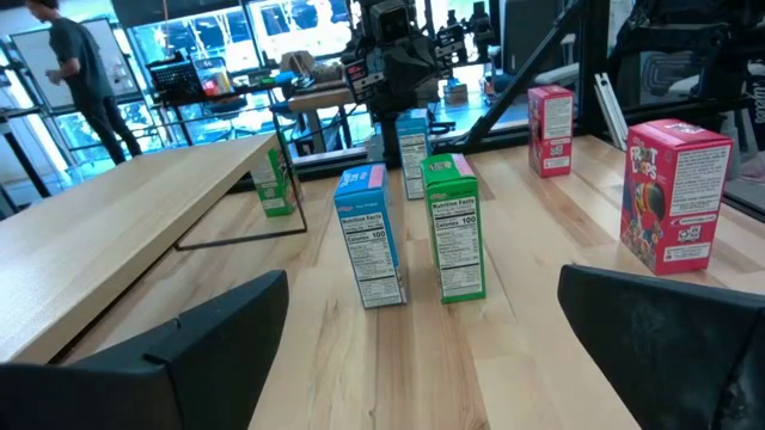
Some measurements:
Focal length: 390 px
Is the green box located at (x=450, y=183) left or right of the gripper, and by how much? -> Approximately 4.3 centimetres to the right.
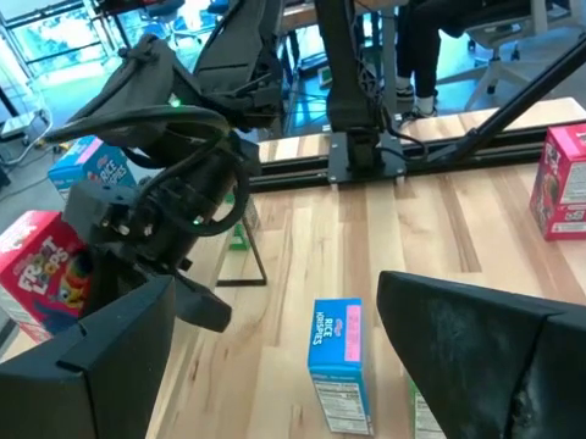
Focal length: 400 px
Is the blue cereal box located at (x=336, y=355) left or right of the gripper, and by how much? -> Approximately 7.2 centimetres to the right.
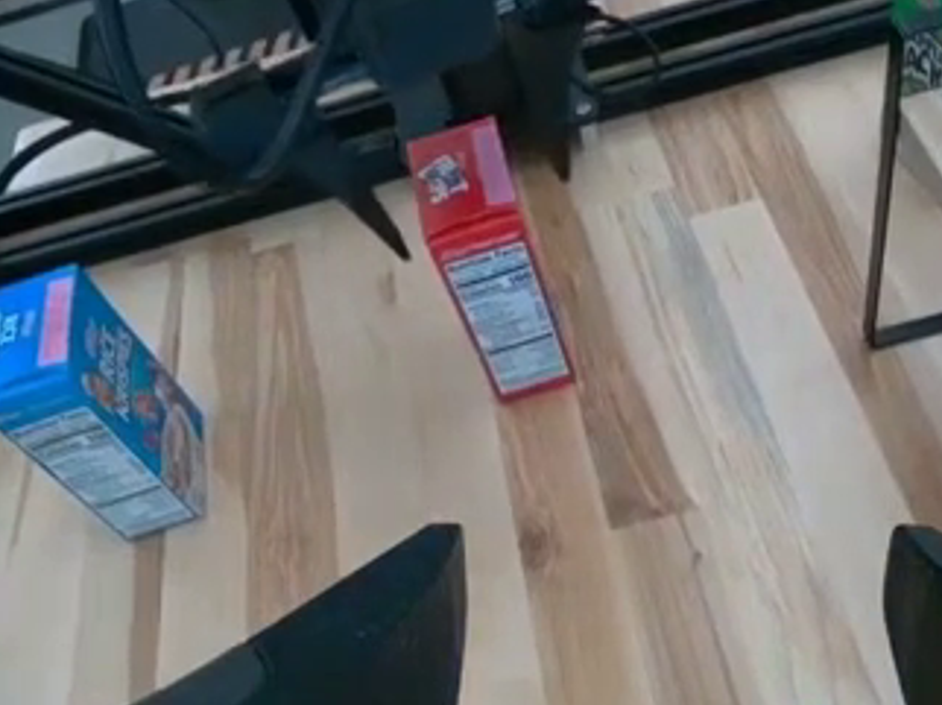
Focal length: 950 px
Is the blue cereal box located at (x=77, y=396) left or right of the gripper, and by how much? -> Approximately 22.9 centimetres to the left.
